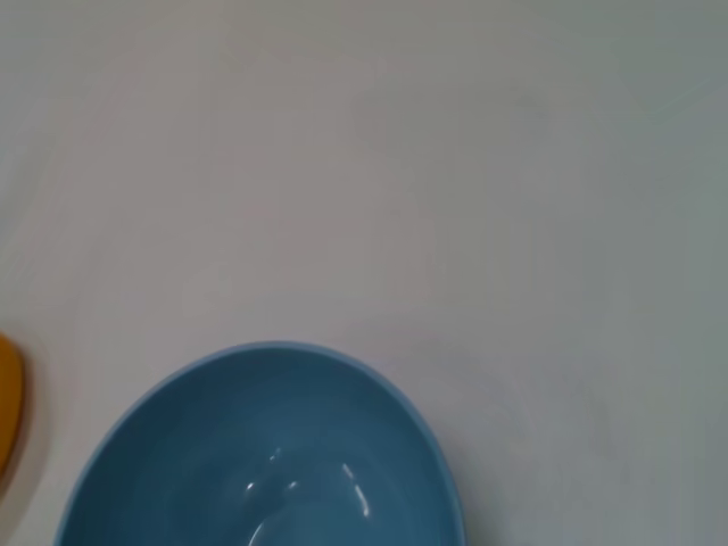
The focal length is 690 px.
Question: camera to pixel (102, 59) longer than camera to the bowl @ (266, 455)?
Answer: yes

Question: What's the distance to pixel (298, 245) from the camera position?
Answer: about 14.0 in

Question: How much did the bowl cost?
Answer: The photo can't tell me what the bowl cost.

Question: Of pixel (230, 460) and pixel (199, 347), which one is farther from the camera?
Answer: pixel (199, 347)

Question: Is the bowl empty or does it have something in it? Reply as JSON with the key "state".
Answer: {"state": "looks empty in the visible part"}

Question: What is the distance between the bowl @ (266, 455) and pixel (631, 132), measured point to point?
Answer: about 8.9 in

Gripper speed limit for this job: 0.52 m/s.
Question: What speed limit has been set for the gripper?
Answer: 0.52 m/s

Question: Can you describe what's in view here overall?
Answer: A round blue bowl with a glossy inside sits on a plain pale surface, partly cut off by the bottom of the photo. At the left edge, a bit of something orange-yellow pokes into view. The rest of the surface is bare.

